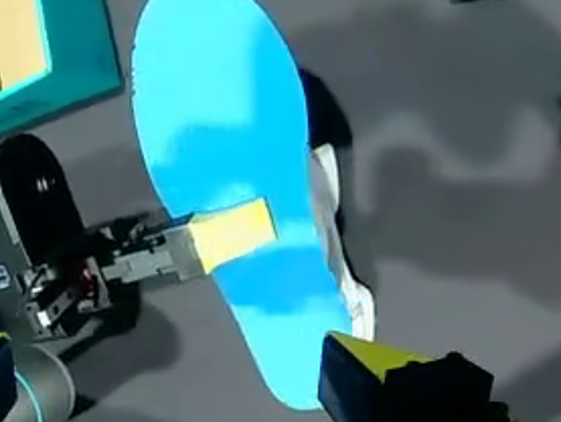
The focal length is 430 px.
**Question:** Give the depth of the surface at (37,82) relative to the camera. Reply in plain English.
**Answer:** It's roughly 37.9 centimetres from the lens.

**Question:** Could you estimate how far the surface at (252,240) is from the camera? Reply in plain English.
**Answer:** 20.6 centimetres.

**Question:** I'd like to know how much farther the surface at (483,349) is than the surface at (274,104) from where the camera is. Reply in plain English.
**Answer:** Just about 25.2 centimetres.

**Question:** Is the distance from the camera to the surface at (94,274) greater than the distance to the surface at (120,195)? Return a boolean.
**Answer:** false

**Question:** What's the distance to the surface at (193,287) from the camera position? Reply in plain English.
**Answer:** It's roughly 52.6 centimetres from the lens.

